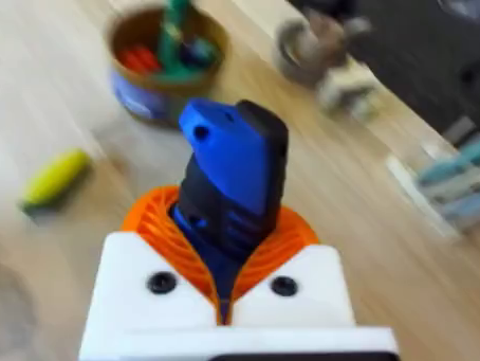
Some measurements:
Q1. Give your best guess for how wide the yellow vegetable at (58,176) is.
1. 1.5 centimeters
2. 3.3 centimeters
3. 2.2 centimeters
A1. 2

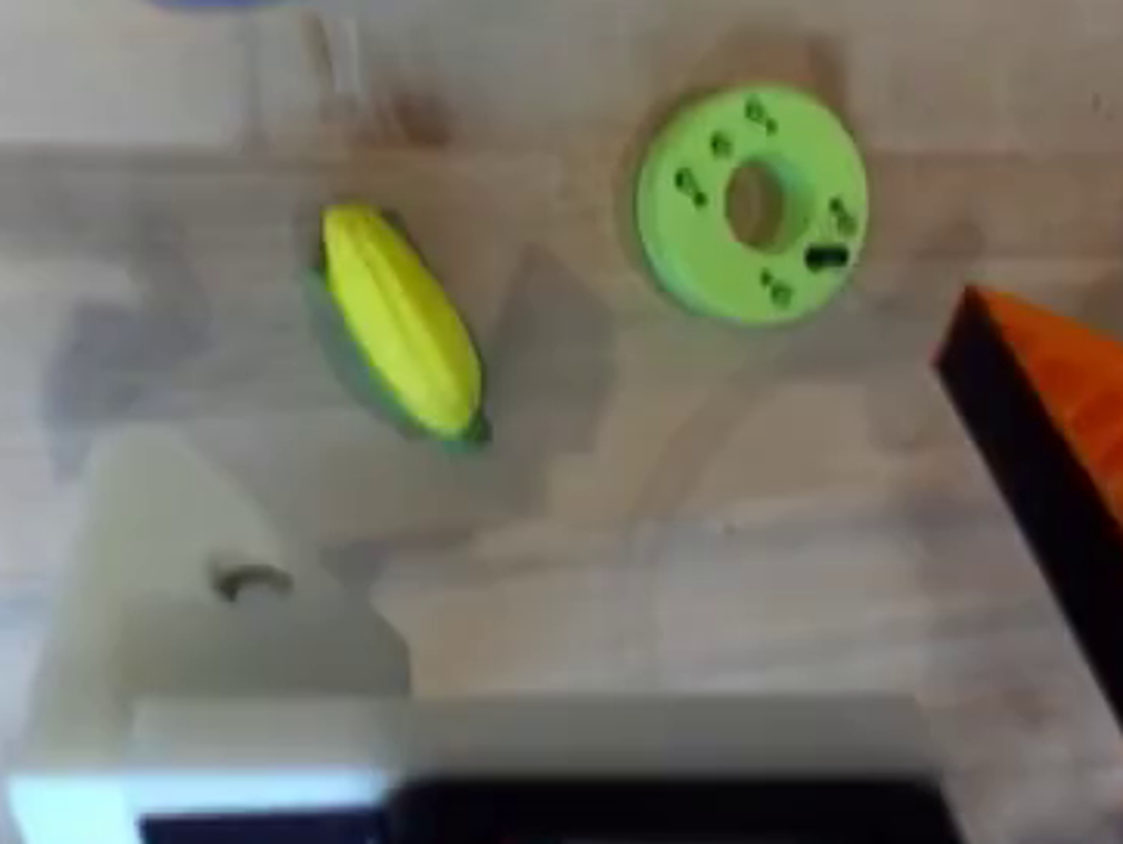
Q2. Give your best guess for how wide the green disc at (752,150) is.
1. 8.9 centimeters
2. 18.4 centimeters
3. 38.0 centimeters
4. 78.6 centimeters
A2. 1

